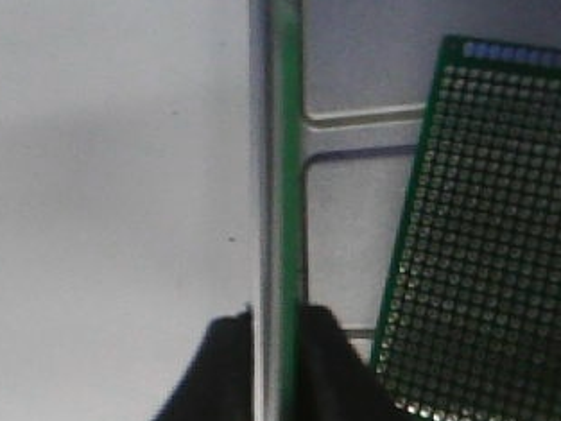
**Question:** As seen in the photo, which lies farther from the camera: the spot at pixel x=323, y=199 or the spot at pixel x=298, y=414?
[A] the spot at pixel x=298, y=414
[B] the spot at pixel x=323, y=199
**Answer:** B

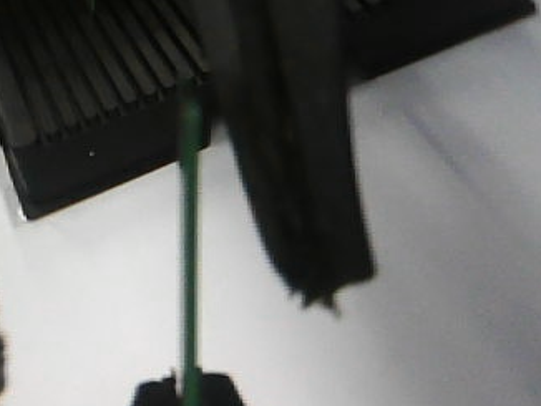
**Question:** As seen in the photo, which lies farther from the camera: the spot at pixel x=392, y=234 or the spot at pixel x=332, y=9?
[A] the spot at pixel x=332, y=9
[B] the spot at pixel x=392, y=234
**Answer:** B

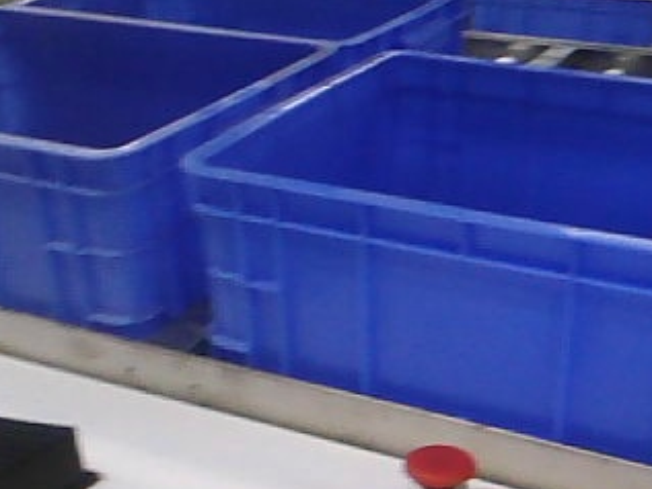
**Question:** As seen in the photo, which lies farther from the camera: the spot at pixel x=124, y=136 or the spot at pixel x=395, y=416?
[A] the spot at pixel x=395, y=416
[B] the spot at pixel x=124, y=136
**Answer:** B

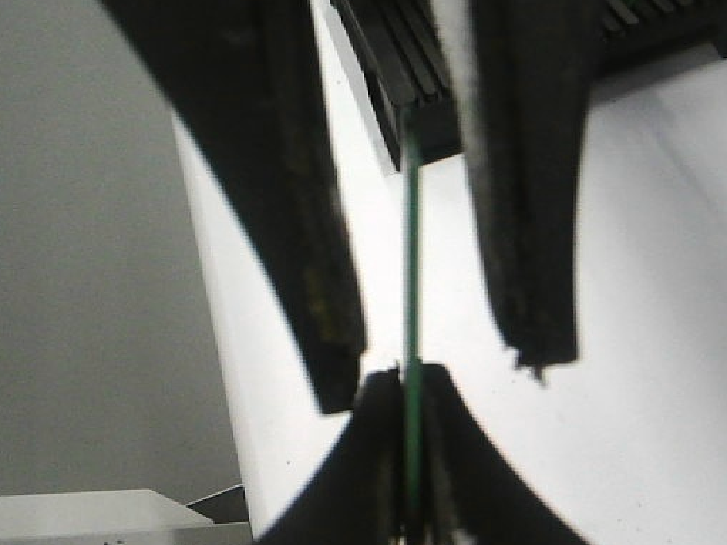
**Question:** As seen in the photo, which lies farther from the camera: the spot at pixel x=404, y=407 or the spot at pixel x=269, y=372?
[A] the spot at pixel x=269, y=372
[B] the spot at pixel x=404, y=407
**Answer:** A

